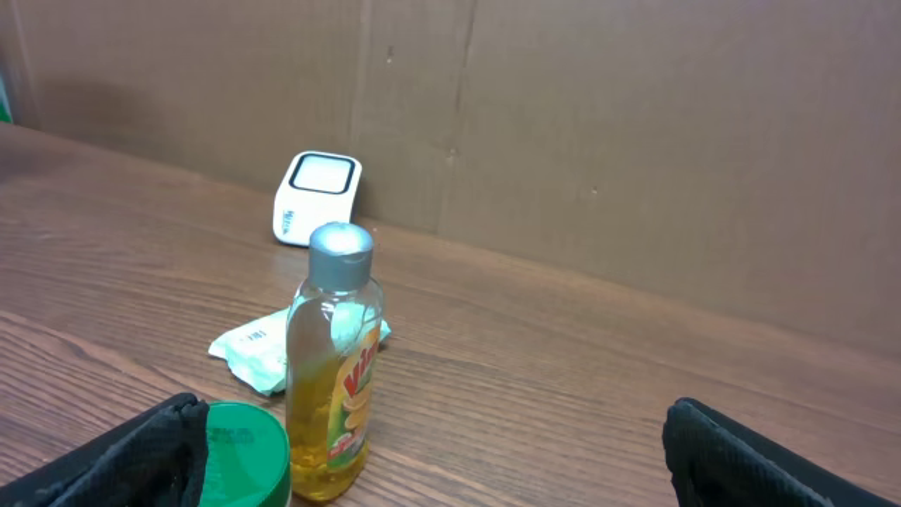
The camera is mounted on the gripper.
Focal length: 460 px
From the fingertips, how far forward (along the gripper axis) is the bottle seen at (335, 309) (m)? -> 0.120 m
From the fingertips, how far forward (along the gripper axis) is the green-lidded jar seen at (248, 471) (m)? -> 0.062 m
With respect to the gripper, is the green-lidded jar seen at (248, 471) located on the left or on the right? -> left
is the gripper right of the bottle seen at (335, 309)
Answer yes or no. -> yes
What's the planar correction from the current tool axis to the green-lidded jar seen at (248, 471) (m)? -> left by 0.083 m, down by 0.091 m
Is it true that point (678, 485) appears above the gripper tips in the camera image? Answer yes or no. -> no
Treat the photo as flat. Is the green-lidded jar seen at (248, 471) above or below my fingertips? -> below
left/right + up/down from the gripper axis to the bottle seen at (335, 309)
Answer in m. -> left by 0.055 m, down by 0.048 m
